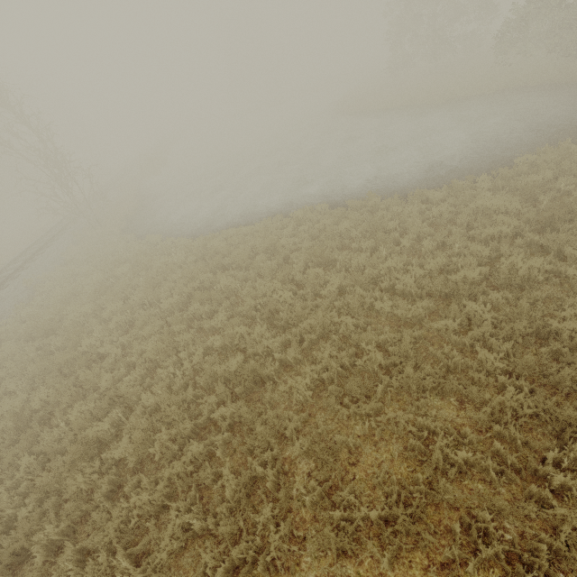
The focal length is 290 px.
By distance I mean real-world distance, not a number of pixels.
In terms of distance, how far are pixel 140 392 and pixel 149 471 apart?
1954mm

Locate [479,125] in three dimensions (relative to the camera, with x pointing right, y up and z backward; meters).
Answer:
(10.05, 8.58, -15.20)

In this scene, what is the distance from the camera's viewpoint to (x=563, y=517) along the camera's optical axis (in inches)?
132

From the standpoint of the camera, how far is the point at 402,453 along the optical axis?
15.1ft

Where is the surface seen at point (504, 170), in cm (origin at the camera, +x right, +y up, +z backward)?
(703, 383, -939)

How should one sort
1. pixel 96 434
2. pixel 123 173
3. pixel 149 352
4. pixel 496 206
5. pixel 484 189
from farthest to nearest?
pixel 123 173, pixel 484 189, pixel 496 206, pixel 149 352, pixel 96 434

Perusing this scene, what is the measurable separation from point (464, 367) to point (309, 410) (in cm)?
300

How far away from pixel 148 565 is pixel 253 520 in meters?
1.65

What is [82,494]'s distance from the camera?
5.38 meters

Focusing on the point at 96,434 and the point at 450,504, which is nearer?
the point at 450,504

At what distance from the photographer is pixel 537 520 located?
3.46m

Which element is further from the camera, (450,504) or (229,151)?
(229,151)

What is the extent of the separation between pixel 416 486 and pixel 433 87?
28.2 meters

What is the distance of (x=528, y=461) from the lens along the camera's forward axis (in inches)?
160

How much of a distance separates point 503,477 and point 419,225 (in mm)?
6788

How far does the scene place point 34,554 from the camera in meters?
4.71

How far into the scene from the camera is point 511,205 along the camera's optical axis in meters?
7.94

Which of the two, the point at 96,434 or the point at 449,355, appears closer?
the point at 449,355

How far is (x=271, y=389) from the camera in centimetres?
618

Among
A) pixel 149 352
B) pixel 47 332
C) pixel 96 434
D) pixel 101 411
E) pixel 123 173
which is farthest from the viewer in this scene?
pixel 123 173

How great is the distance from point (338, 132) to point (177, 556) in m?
26.2

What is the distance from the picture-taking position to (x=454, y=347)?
5.74 m

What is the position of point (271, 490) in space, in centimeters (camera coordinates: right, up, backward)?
(-26, -317, -452)
